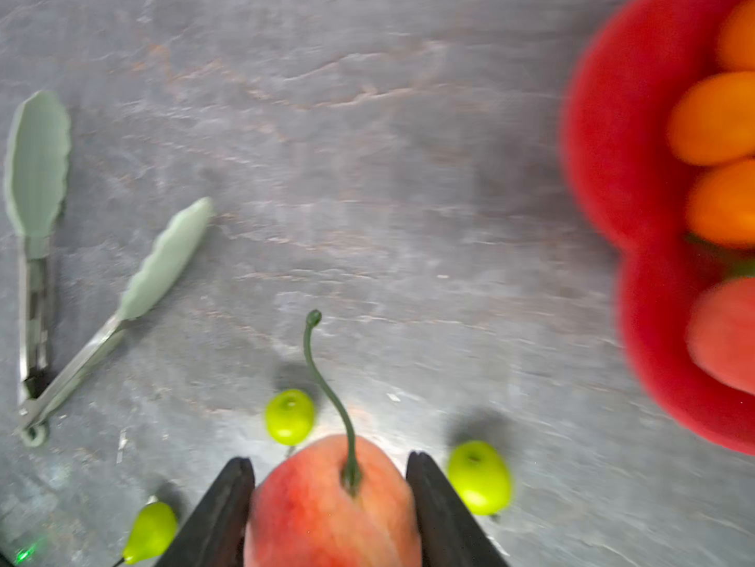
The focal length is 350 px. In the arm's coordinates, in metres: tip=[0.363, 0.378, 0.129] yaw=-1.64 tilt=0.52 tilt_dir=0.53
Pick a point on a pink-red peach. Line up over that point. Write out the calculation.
Pink-red peach: pixel (326, 525)
Where the gripper would land: (324, 473)
Error right in the image ≈ 0.009 m
Error up in the image ≈ 0.006 m (as if seen from straight overhead; perspective puts the point's pixel below the landing spot)
Image right, in the arm's axes = (cos(yaw), sin(yaw)) = (cos(-1.64), sin(-1.64)) = (-0.069, -0.998)
Image up, in the arm's axes = (-sin(yaw), cos(yaw)) = (0.998, -0.069)
Move = error right × image right + error up × image up = 0.009 × (-0.069, -0.998) + 0.006 × (0.998, -0.069) = (0.005, -0.009) m
Goal = tip + move = (0.363, 0.378) + (0.005, -0.009) = (0.368, 0.369) m
Length of the move = √(0.005² + (-0.009)²) = 0.010 m
Lined up before the move (within 0.02 m)? 0.010 < 0.02, so yes
